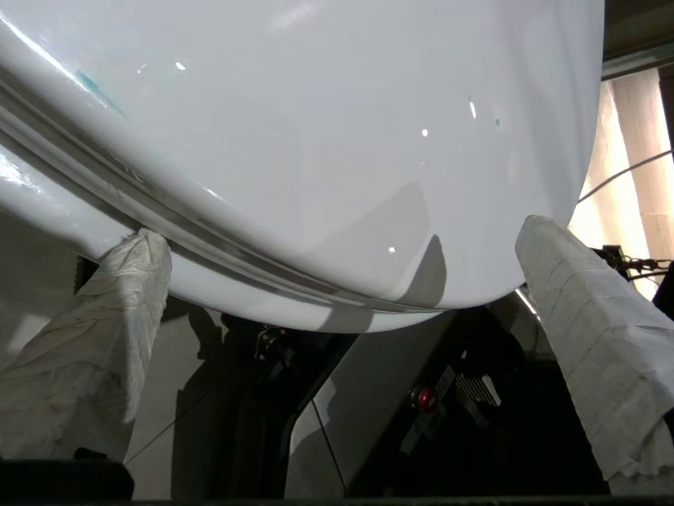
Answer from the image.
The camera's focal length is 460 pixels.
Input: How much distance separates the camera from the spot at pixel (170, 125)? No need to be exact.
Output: Somewhere near 9 cm.
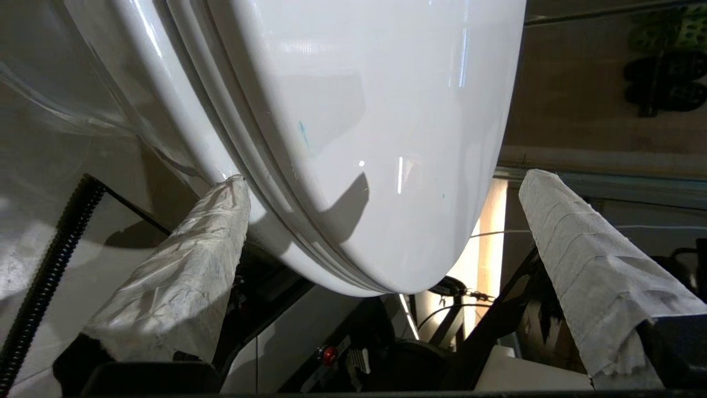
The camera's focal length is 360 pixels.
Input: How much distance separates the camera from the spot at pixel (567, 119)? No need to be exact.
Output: Somewhere near 148 cm.
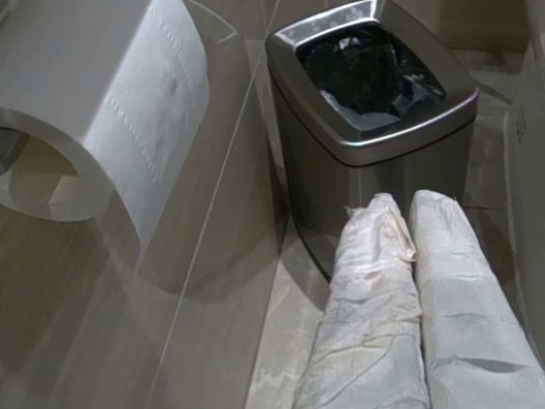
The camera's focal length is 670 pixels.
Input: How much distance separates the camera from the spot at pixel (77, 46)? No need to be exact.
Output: Somewhere near 26 cm.
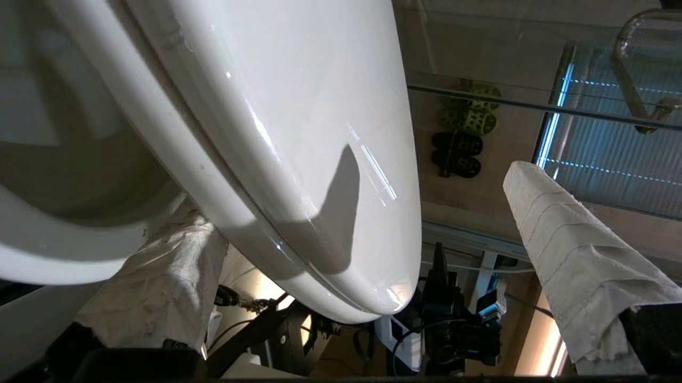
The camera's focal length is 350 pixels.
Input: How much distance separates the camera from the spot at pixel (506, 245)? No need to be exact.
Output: Somewhere near 108 cm.
